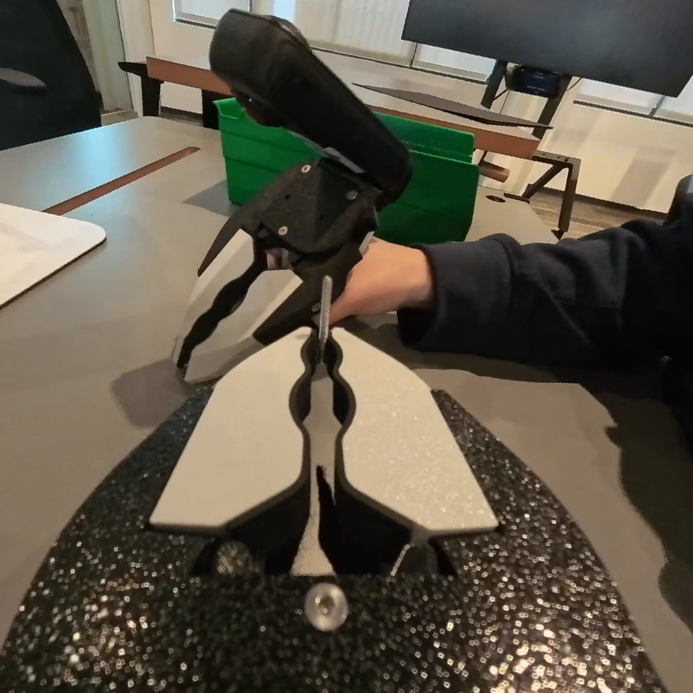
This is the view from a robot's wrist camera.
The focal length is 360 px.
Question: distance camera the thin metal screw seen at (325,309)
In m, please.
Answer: 0.127 m

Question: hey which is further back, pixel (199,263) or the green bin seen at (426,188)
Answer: the green bin seen at (426,188)

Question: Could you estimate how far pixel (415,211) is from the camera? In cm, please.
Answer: 39.9 cm

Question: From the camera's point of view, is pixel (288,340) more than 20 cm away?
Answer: no

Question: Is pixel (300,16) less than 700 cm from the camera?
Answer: yes

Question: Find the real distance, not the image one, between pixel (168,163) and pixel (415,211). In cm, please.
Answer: 37.2 cm

